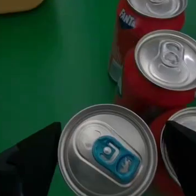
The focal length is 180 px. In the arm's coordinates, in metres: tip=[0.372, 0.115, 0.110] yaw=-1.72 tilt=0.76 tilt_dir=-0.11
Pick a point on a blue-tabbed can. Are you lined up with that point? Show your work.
Blue-tabbed can: pixel (107, 150)
Where the gripper would land if lowered straight down: (108, 128)
Gap right in the picture ≈ -0.002 m
Gap up in the picture ≈ -0.015 m
Picture right, in the arm's axes = (cos(yaw), sin(yaw)) = (cos(-1.72), sin(-1.72)) = (-0.149, -0.989)
Picture up, in the arm's axes = (-sin(yaw), cos(yaw)) = (0.989, -0.149)
Move = gap right × picture right + gap up × picture up = -0.002 × (-0.149, -0.989) + (-0.015) × (0.989, -0.149) = (-0.015, 0.004) m
Goal = tip + move = (0.372, 0.115) + (-0.015, 0.004) = (0.357, 0.119) m
Distance to move = √((-0.015)² + 0.004²) = 0.016 m
Lined up (within 0.02 m)? 0.016 < 0.02, so yes
